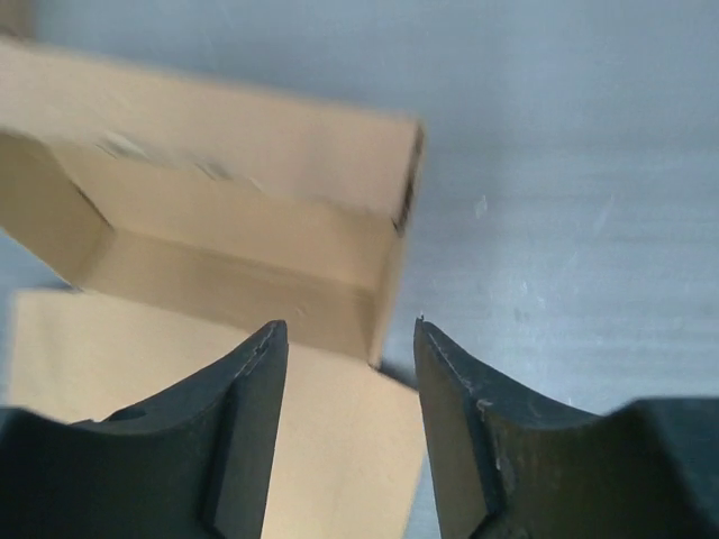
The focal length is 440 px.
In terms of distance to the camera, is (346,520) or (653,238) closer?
(653,238)

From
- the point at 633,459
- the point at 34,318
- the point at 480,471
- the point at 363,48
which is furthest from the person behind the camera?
the point at 34,318

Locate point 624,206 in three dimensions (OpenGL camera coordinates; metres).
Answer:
(0.207, 0.053, -0.335)

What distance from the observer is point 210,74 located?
0.371 m

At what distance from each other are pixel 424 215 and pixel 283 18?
0.657 feet

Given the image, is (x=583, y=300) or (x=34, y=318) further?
(x=34, y=318)

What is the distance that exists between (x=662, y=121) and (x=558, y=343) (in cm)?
18.5

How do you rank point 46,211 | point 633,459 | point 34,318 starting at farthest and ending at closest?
point 34,318
point 46,211
point 633,459

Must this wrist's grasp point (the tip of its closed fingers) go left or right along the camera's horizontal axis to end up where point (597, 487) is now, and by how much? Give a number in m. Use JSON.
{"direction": "right", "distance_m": 0.026}

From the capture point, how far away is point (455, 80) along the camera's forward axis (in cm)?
34.7

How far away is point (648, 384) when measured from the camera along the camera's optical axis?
1.103 ft

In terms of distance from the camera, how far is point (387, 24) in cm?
35.2

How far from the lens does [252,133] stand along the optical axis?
0.667 ft

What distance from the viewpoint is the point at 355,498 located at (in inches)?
14.42

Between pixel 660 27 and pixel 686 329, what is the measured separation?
9.01 inches

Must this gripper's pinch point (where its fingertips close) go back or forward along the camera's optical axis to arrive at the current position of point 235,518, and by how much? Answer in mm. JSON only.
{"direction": "back", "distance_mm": 64}

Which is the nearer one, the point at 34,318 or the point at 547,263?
the point at 547,263

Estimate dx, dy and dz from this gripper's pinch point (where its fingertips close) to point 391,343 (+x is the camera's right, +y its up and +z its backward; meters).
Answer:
(0.033, -0.038, -0.210)

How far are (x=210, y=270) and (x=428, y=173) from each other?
0.646 ft

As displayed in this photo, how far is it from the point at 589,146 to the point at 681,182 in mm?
73

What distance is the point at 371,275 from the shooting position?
34.4 centimetres

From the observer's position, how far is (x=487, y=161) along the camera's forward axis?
34.6cm

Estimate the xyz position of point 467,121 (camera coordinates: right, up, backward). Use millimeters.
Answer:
(90, 121, -347)

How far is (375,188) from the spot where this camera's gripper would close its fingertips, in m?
0.076

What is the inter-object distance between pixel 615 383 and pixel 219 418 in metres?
0.352

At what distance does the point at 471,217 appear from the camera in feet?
1.145

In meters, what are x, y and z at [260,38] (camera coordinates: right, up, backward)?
(-0.078, 0.197, -0.365)
